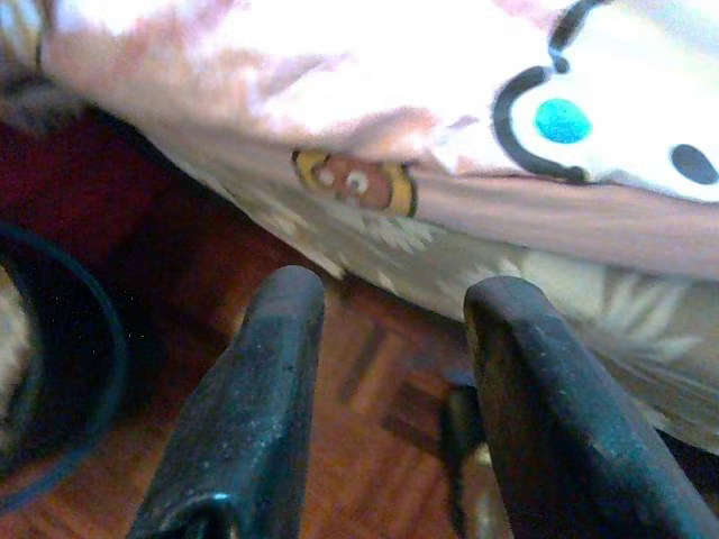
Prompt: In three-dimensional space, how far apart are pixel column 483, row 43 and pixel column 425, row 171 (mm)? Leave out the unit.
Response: 73

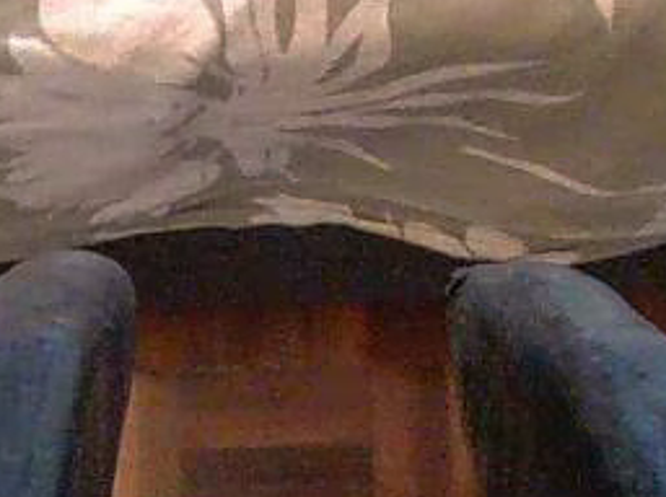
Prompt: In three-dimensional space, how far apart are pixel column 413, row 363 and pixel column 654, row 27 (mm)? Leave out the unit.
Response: 435

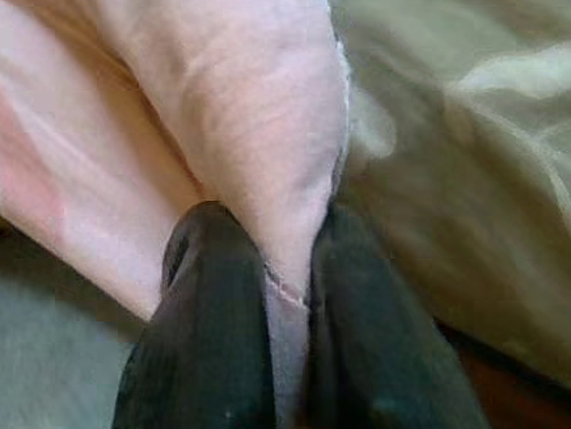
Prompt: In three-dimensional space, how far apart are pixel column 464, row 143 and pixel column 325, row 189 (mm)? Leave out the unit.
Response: 135

